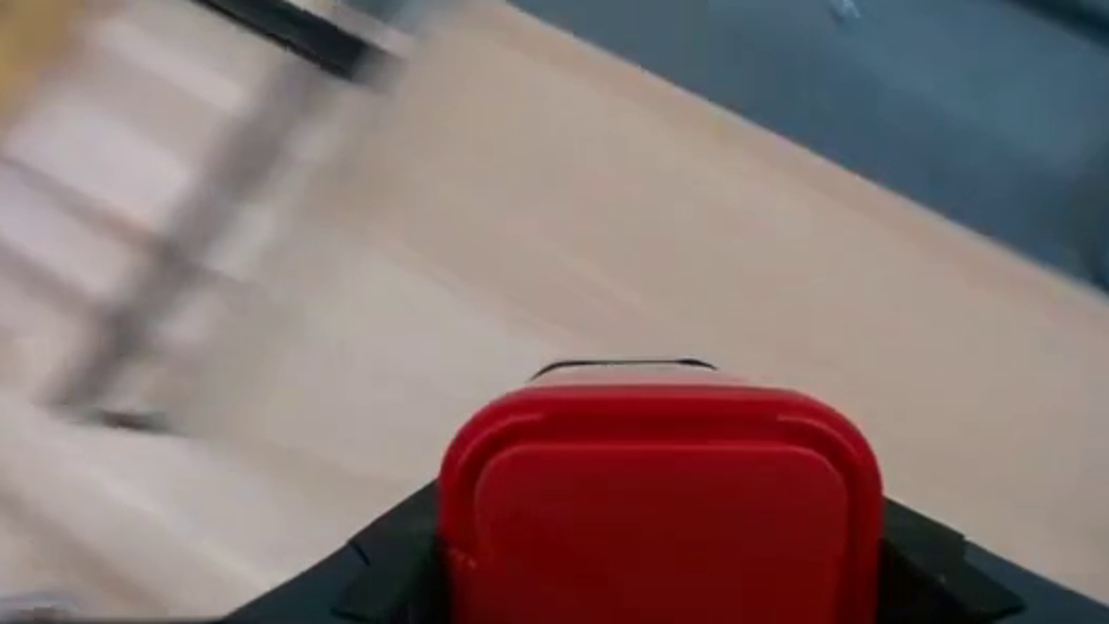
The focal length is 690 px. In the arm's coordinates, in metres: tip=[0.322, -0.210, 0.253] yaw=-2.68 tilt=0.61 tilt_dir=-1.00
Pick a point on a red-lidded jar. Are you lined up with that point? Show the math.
Red-lidded jar: pixel (658, 553)
Going straight down, the gripper lands at: (637, 495)
Error right in the image ≈ 0.002 m
Error up in the image ≈ -0.009 m
Image right, in the arm's axes = (cos(yaw), sin(yaw)) = (cos(-2.68), sin(-2.68)) = (-0.895, -0.445)
Image up, in the arm's axes = (-sin(yaw), cos(yaw)) = (0.445, -0.895)
Move = error right × image right + error up × image up = 0.002 × (-0.895, -0.445) + (-0.009) × (0.445, -0.895) = (-0.006, 0.007) m
New position = tip + move = (0.322, -0.210) + (-0.006, 0.007) = (0.316, -0.203) m
Distance to move = √((-0.006)² + 0.007²) = 0.009 m
Lined up (within 0.02 m)? 0.009 < 0.02, so yes
